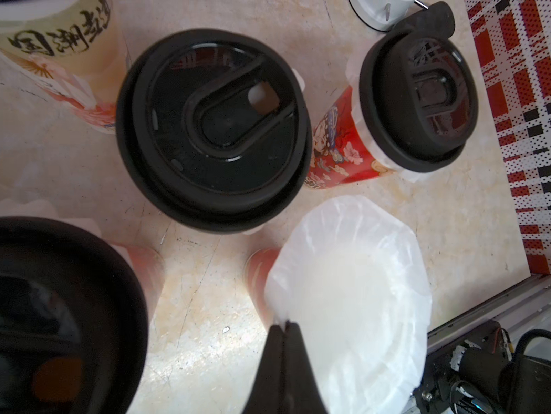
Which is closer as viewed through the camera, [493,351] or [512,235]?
[493,351]

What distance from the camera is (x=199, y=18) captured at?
0.291 metres

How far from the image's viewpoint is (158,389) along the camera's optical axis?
0.781 feet

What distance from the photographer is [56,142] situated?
0.234m

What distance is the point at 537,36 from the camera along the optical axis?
43.2 centimetres

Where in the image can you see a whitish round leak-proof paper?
(349, 286)

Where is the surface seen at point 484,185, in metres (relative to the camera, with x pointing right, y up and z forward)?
(0.395, 0.039, 0.426)

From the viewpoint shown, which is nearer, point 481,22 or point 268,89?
point 268,89

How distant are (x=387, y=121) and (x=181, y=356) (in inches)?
10.92

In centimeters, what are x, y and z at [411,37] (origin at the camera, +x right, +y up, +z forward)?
(8.4, 9.8, 13.9)

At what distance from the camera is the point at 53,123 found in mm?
235

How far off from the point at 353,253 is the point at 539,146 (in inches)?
24.29

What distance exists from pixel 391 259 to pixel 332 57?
0.328 m

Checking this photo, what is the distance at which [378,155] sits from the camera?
0.152 metres

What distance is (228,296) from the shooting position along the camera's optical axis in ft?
0.878

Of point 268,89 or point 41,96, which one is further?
point 41,96

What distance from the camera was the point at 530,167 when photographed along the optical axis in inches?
18.62

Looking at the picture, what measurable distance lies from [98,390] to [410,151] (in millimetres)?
176
